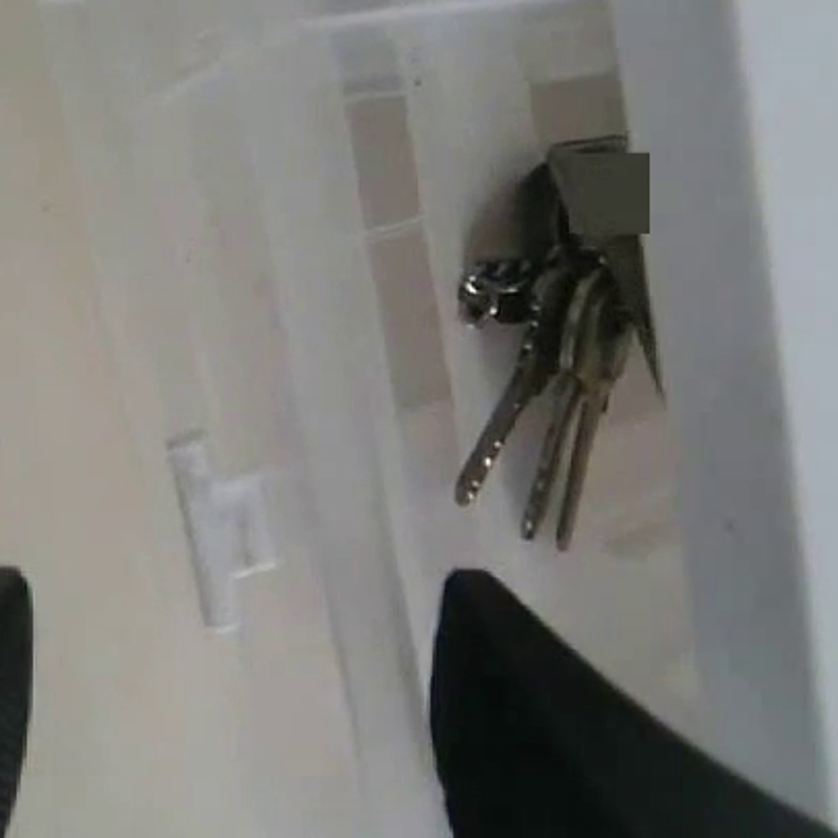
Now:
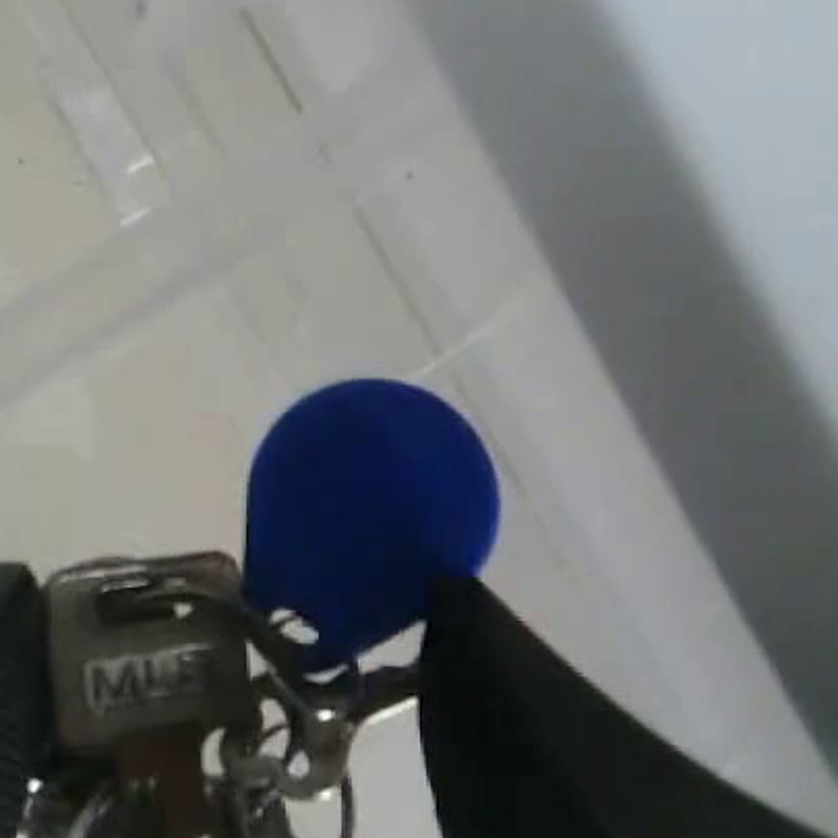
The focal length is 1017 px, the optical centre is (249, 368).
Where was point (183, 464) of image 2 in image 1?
[98, 324]
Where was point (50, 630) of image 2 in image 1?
on the gripper
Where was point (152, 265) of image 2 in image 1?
[129, 153]
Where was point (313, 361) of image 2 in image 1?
[228, 279]
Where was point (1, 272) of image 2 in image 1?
[6, 107]
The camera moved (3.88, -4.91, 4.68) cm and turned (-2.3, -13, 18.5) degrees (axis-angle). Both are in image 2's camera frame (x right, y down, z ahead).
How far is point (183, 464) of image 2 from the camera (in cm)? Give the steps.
In image 1: (98, 324)
Lens distortion: small
Without the rotation = (98, 324) rotated by (2.3, 13, -18.5) degrees = (313, 297)
Shift in y = 297 - 464 = -167 px
Pixels from centre = 297 - 368 = -71 px
Depth = (focal length · move down - pixels from centre · move ahead) / shift = (1017 · (-4.91) - (-71) · 4.68) / (-167) = (-4993.47 - (-332.28)) / (-167) = -4661.19 / (-167) = 27.9 cm
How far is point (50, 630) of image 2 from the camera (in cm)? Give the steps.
In image 1: it moves with the camera, so can't triangulate
Depth ≈ 11.3 cm
